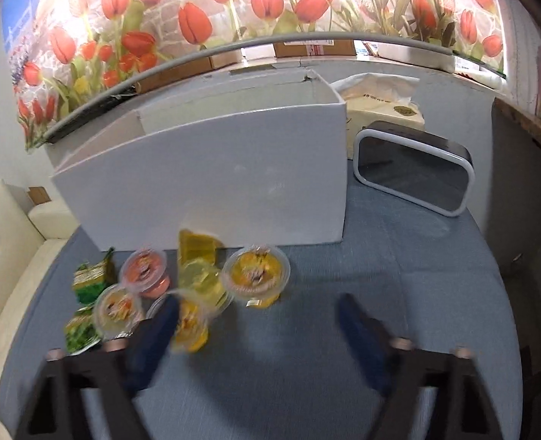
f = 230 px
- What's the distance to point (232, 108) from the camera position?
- about 31.4 cm
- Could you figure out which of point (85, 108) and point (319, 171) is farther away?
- point (85, 108)
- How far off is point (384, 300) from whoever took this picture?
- about 15.2 cm
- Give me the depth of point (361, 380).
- about 11.3 cm
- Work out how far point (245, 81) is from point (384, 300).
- about 31.1 cm
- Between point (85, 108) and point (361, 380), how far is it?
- about 71.5 cm
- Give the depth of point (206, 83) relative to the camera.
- about 42.0 cm
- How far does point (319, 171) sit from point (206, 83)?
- about 40.5 cm
